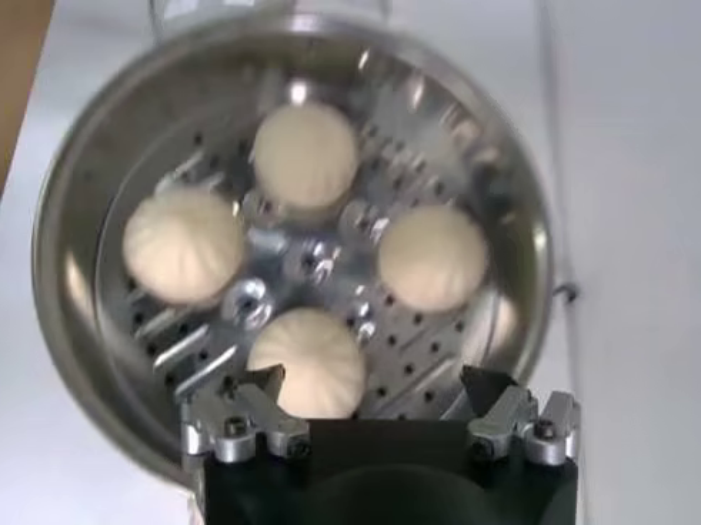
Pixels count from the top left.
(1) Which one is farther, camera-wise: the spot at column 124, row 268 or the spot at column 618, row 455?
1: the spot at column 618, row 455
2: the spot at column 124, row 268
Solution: 1
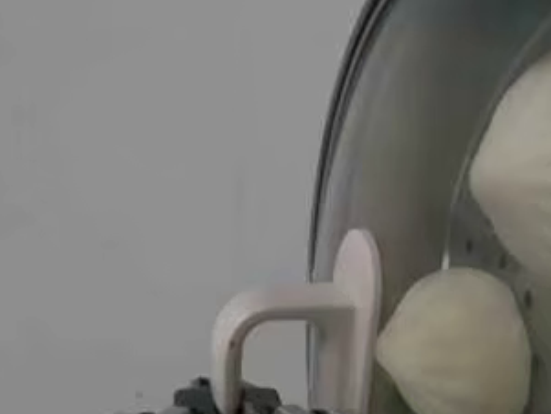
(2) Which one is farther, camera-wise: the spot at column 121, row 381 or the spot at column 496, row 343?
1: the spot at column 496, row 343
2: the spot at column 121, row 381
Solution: 2
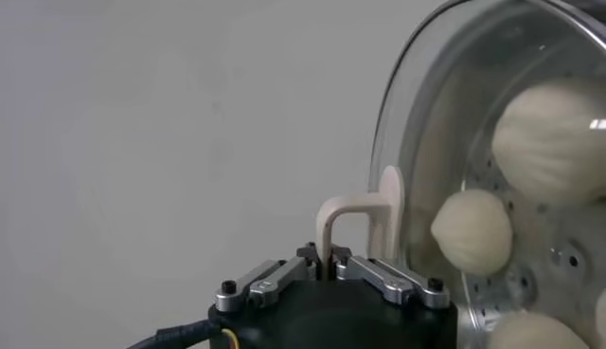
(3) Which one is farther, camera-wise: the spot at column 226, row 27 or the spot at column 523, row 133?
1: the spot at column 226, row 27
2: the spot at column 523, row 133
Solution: 1
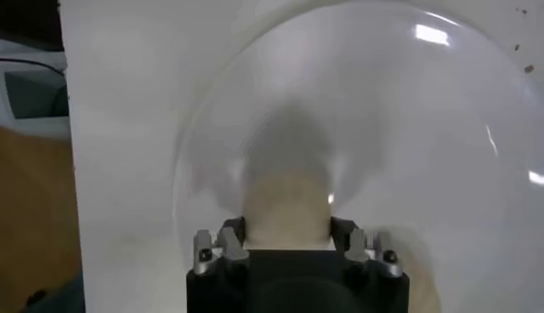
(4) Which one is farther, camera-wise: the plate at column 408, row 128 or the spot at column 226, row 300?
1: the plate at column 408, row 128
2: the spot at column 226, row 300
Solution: 1
